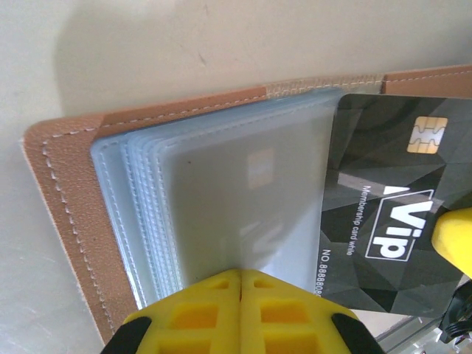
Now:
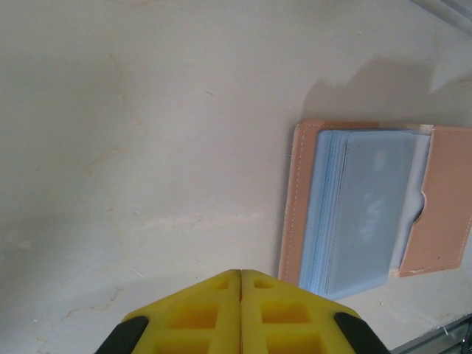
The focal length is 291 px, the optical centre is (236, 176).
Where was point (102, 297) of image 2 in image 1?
out of view
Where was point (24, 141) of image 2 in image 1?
out of view
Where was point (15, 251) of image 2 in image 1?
out of view
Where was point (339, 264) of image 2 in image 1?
hidden
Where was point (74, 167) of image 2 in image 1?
out of view
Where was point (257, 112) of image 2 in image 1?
out of view
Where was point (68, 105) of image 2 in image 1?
out of view
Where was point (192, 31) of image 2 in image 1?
out of view
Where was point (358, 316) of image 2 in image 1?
on the gripper
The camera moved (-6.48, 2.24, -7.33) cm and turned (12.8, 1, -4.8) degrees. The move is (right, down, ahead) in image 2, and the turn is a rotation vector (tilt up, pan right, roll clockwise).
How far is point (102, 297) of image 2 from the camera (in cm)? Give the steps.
Match in image 1: out of view, so can't triangulate
Estimated depth ≈ 11.5 cm
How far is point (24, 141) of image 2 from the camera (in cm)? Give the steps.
Match in image 1: out of view, so can't triangulate
Estimated depth ≈ 9.1 cm
